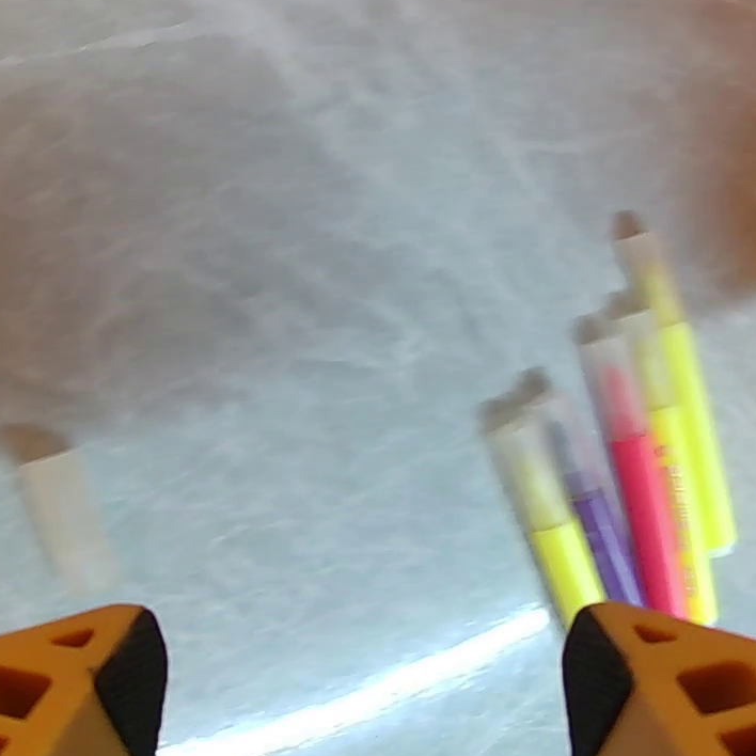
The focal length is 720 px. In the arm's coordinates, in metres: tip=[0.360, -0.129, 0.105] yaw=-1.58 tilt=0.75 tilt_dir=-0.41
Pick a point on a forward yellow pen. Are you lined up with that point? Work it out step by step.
Forward yellow pen: at (636, 323)
Spot straight below the gripper: (182, 519)
Error right in the image ~ 0.157 m
Error up in the image ~ 0.058 m
Image right, in the arm's axes = (cos(yaw), sin(yaw)) = (cos(-1.58), sin(-1.58)) = (-0.009, -1.000)
Image up, in the arm's axes = (-sin(yaw), cos(yaw)) = (1.000, -0.009)
Move = error right * image right + error up * image up = 0.157 * (-0.009, -1.000) + 0.058 * (1.000, -0.009) = (0.057, -0.158) m
New position = tip + move = (0.360, -0.129) + (0.057, -0.158) = (0.417, -0.287) m
Distance to move = sqrt(0.057**2 + (-0.158)**2) = 0.168 m
Lined up (within 0.02 m)? 0.168 >= 0.02, so no
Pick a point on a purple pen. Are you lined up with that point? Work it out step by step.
Purple pen: at (576, 447)
Spot straight below the gripper: (182, 519)
Error right in the image ~ 0.124 m
Error up in the image ~ 0.016 m
Image right, in the arm's axes = (cos(yaw), sin(yaw)) = (cos(-1.58), sin(-1.58)) = (-0.009, -1.000)
Image up, in the arm's axes = (-sin(yaw), cos(yaw)) = (1.000, -0.009)
Move = error right * image right + error up * image up = 0.124 * (-0.009, -1.000) + 0.016 * (1.000, -0.009) = (0.015, -0.124) m
New position = tip + move = (0.360, -0.129) + (0.015, -0.124) = (0.375, -0.253) m
Distance to move = sqrt(0.015**2 + (-0.124)**2) = 0.125 m
Lined up (within 0.02 m)? 0.125 >= 0.02, so no
